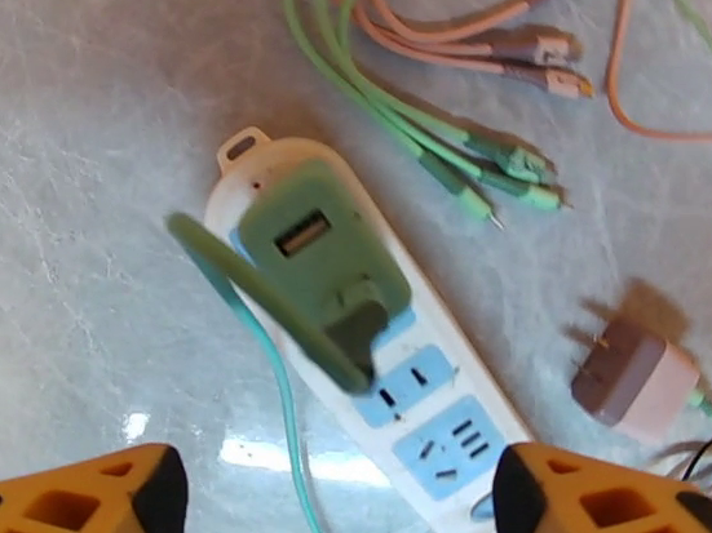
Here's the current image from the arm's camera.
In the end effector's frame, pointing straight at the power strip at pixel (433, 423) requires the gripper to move down.
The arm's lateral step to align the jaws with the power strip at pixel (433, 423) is 3.2 cm right.
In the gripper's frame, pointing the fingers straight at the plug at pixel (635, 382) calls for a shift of 11.5 cm right and 6.1 cm down.
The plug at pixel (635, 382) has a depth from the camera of 17.5 cm.
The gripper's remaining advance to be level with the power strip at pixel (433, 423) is 5.7 cm.
